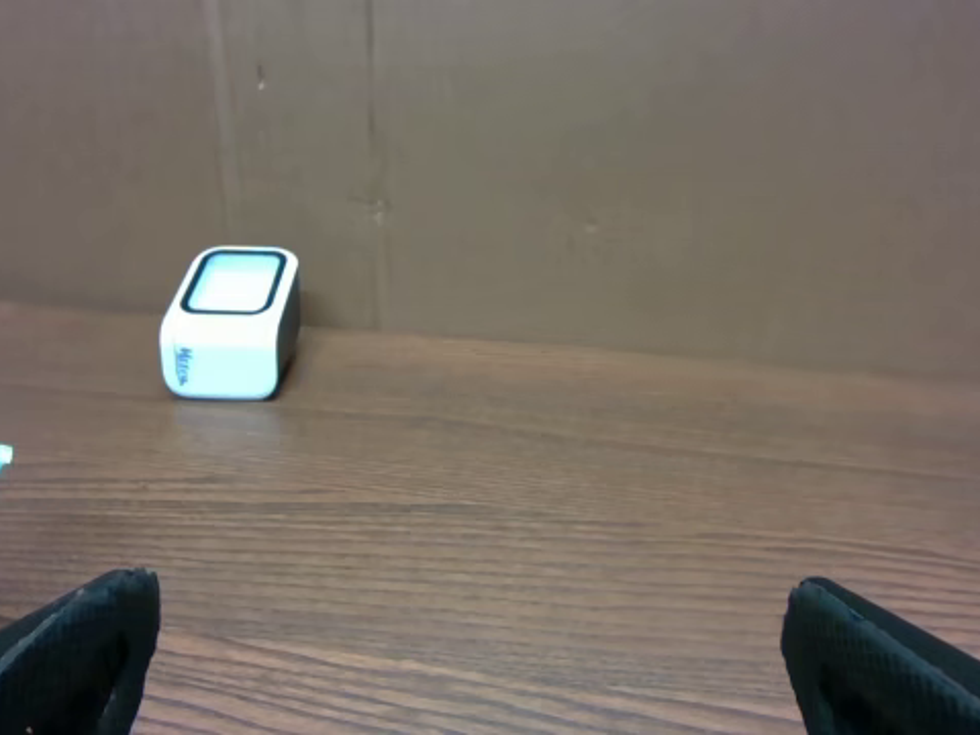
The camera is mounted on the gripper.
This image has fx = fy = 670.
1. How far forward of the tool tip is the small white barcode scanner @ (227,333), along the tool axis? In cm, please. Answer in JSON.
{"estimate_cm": 38.5}
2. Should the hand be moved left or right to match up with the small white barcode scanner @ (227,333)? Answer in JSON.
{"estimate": "left"}
